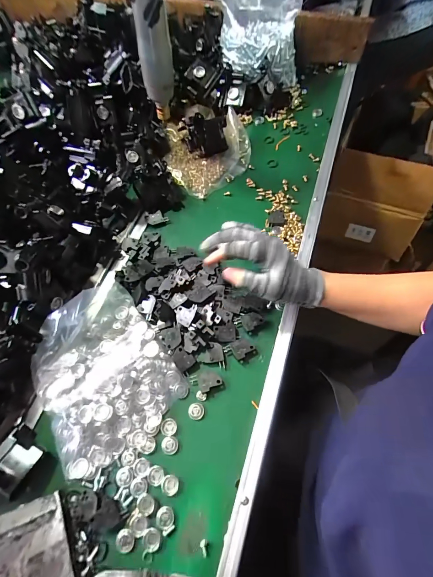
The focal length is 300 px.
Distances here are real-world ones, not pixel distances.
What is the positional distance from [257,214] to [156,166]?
0.581 ft

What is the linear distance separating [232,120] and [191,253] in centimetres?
25.3

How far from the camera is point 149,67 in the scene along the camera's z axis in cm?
38.5

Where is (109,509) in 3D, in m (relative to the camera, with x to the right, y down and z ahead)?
(-0.111, 0.230, 0.310)

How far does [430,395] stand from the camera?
0.674 feet

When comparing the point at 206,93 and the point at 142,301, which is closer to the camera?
the point at 142,301

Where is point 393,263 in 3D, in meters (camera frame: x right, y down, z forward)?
(0.524, -0.074, 0.883)

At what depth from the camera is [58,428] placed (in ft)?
1.127

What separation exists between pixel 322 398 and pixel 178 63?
679 mm

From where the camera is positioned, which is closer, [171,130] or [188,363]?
[188,363]

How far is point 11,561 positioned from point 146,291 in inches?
12.01

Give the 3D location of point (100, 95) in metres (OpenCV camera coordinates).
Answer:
(-0.203, -0.335, 0.520)

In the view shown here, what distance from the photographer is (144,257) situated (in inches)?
17.18

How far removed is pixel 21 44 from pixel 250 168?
43.6cm

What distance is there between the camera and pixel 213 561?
0.948ft

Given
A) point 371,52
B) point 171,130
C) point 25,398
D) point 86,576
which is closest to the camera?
point 86,576

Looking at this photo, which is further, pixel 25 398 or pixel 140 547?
pixel 25 398

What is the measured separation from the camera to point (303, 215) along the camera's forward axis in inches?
18.82

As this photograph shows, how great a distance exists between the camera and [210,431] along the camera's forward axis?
0.349 meters

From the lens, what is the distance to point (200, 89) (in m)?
0.555

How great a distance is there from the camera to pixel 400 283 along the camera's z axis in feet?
1.174

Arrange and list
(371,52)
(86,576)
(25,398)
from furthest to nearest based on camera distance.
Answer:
(371,52), (25,398), (86,576)

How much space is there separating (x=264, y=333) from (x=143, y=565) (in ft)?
0.883
